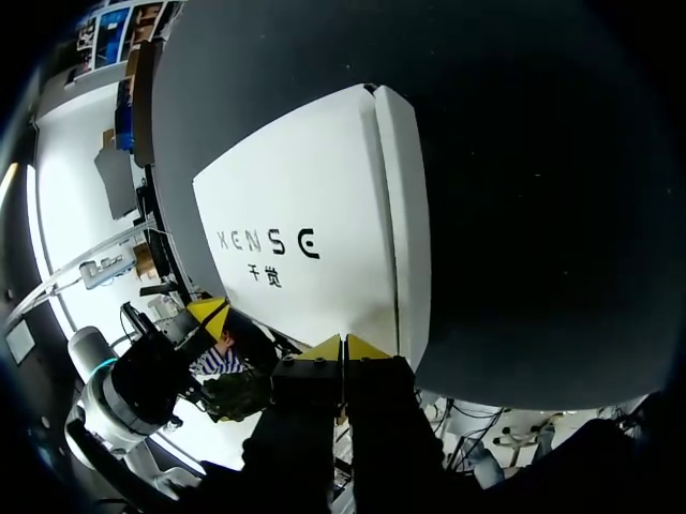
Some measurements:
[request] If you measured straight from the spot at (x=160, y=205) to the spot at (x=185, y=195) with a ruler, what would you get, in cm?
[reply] 97.5 cm
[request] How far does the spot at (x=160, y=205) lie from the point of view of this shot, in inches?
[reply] 36.1 in
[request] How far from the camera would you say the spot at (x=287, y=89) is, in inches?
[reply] 4.7 in
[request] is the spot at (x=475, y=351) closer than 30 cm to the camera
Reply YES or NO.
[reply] YES
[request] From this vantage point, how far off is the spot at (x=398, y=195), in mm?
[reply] 71 mm
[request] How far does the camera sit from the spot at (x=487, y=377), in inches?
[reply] 4.4 in
